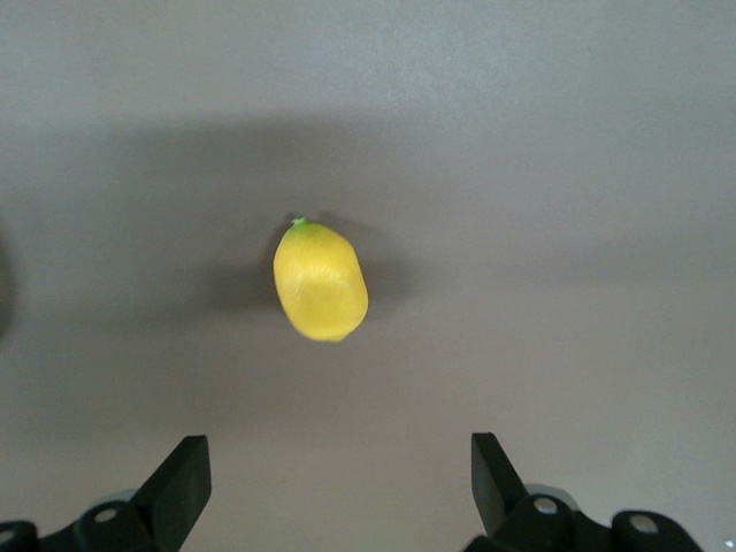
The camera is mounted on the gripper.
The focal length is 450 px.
finger alignment to the lemon ... left by 0.8 inches, then up by 1.7 inches
axial distance tip to the lemon ... 5.4 inches
